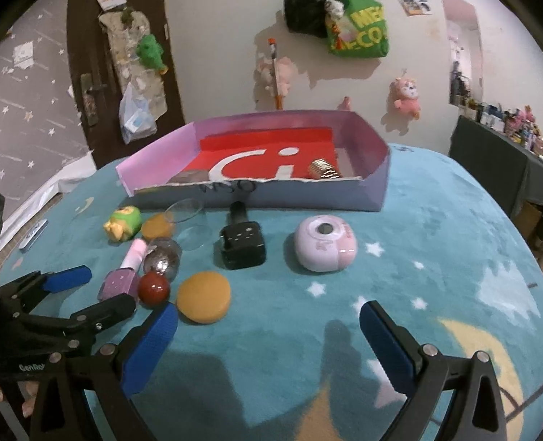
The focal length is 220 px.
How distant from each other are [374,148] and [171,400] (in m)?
0.291

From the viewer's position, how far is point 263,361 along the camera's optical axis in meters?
0.107

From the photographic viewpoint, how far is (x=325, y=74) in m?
1.045

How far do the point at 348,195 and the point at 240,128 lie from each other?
27.8 cm

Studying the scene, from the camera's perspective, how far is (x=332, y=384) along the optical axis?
0.300 feet

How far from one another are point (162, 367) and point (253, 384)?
6.0 cm

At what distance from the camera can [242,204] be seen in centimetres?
21.9

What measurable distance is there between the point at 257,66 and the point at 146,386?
1425mm

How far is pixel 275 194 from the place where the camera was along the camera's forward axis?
0.212m

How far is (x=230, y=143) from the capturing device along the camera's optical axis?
15.82 inches

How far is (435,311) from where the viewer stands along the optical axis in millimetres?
113

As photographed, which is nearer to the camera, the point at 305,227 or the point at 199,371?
the point at 199,371

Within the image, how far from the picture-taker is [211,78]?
1166mm

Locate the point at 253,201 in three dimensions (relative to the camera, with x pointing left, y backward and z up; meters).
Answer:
(0.018, -0.225, 0.019)

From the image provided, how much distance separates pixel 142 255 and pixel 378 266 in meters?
0.207

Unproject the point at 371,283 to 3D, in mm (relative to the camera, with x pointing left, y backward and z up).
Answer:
(-72, -143, -44)

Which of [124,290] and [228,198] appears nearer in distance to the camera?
[124,290]

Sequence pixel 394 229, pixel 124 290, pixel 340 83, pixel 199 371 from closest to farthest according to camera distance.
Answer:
pixel 199 371 < pixel 124 290 < pixel 394 229 < pixel 340 83

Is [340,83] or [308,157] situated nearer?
[308,157]

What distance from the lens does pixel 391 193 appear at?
23.8 centimetres

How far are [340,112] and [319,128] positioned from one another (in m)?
0.049

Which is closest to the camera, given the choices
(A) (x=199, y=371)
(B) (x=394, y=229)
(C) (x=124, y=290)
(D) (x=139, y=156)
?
(A) (x=199, y=371)

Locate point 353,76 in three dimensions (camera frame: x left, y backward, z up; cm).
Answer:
(-46.4, -101.2, 83.2)
